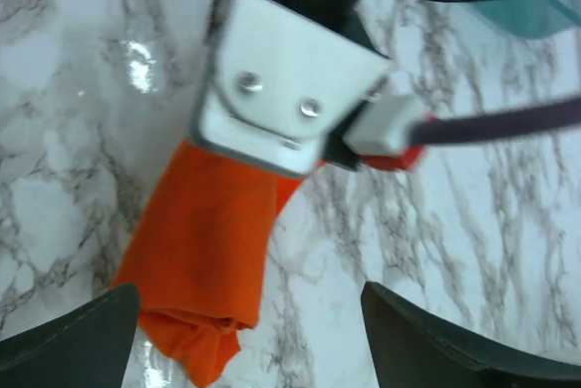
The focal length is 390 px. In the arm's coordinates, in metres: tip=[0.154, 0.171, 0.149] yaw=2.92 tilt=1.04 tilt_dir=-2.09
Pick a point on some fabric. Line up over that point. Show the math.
Fabric: pixel (194, 258)
Going straight down, the gripper lands at: (193, 289)
Error right in the image ≈ 0.000 m
Error up in the image ≈ 0.016 m
Image right, in the arm's axes = (cos(yaw), sin(yaw)) = (cos(2.92), sin(2.92)) = (-0.976, 0.220)
Image up, in the arm's axes = (-sin(yaw), cos(yaw)) = (-0.220, -0.976)
Move = error right × image right + error up × image up = 0.000 × (-0.976, 0.220) + 0.016 × (-0.220, -0.976) = (-0.004, -0.016) m
Target = tip + move = (0.154, 0.171) + (-0.004, -0.016) = (0.150, 0.155) m
Length of the move = √((-0.004)² + (-0.016)²) = 0.016 m
Already lined up (within 0.02 m)? 0.016 < 0.02, so yes
